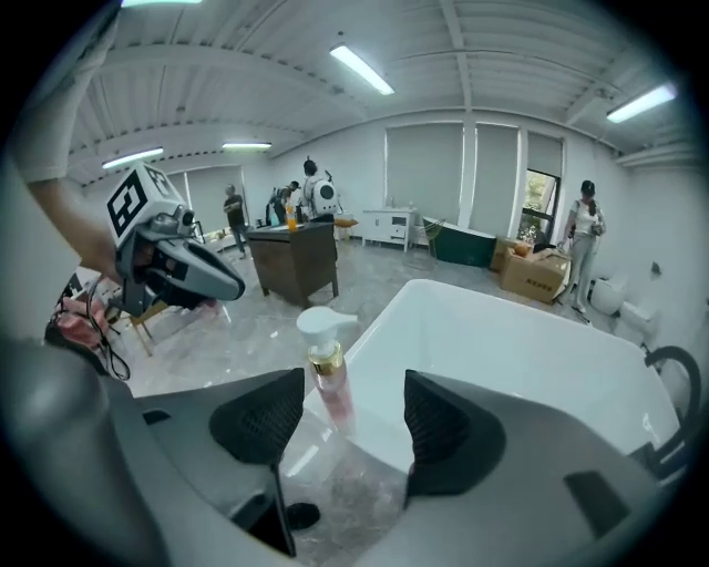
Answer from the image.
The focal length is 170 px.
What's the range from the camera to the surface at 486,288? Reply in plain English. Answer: That's 1.9 m.
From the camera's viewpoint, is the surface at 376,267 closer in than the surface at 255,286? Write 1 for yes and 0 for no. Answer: 0
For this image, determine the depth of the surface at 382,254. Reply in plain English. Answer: It's roughly 3.1 m from the lens.
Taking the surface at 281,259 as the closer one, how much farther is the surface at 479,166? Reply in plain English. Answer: Estimated 0.9 m.
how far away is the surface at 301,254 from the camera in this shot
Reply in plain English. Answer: 1.3 m, roughly.
